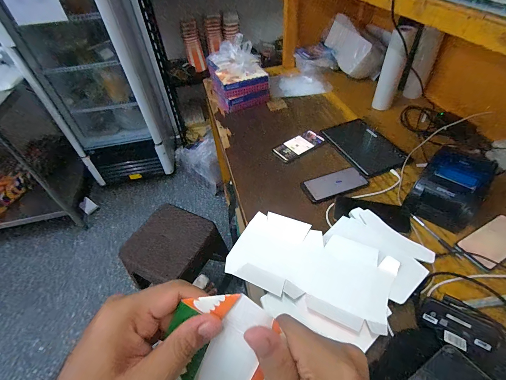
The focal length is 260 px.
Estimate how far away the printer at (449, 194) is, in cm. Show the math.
Opposite edges: (468, 152), (432, 223)
Real span across the line of sight ≈ 18.1 cm
Span in pixels = sqrt((468 - 432)^2 + (223 - 152)^2) = 80 px
Depth = focal length * real span / span in pixels = 260 * 18.1 / 80 = 58.8 cm
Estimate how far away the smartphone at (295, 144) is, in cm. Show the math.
Opposite edges: (278, 156), (318, 134)
Real span across the line of sight ≈ 14.3 cm
Span in pixels = sqrt((318 - 278)^2 + (156 - 134)^2) = 46 px
Depth = focal length * real span / span in pixels = 260 * 14.3 / 46 = 80.8 cm
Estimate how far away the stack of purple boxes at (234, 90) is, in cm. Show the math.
Opposite edges: (212, 84), (269, 84)
Real span across the line of sight ≈ 22.3 cm
Span in pixels = 269 - 212 = 57 px
Depth = focal length * real span / span in pixels = 260 * 22.3 / 57 = 101.7 cm
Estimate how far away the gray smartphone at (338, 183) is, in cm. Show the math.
Opposite edges: (306, 194), (363, 176)
Real span across the line of sight ≈ 16.1 cm
Span in pixels = sqrt((363 - 306)^2 + (194 - 176)^2) = 60 px
Depth = focal length * real span / span in pixels = 260 * 16.1 / 60 = 69.8 cm
